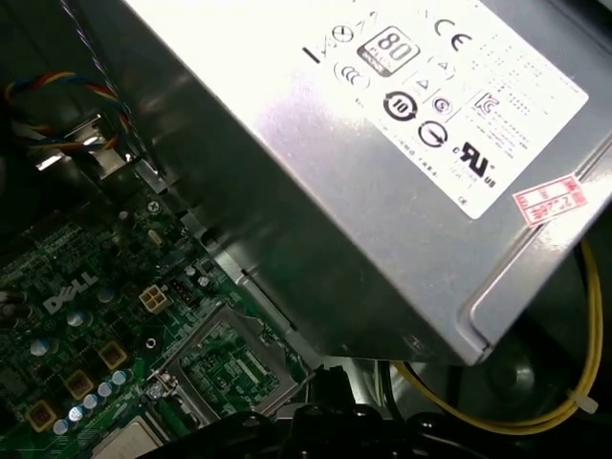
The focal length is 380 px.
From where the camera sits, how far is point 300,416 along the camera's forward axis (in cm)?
10.2

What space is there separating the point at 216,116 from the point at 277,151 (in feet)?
0.06

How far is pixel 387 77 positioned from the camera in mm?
75

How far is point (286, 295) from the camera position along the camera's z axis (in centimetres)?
15.5

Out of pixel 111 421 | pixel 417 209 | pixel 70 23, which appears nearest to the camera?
pixel 417 209

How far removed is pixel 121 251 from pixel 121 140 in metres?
0.06

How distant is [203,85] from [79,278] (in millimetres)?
162

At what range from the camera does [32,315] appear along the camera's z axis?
0.18 metres

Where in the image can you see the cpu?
[122, 443]

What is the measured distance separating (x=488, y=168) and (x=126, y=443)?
0.18 meters

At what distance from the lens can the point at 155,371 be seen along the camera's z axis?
17.8cm

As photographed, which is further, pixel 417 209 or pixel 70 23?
pixel 70 23

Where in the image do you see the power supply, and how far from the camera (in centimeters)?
(382, 143), 7.0 centimeters

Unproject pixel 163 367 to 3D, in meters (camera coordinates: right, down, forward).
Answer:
(-0.069, 0.065, 0.182)

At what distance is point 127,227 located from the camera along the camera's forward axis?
20.1 cm

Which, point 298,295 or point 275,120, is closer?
point 275,120

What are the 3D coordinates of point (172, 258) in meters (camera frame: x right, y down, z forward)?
(-0.071, 0.013, 0.199)

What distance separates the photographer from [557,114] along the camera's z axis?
7.8 centimetres

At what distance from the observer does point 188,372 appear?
0.603 feet
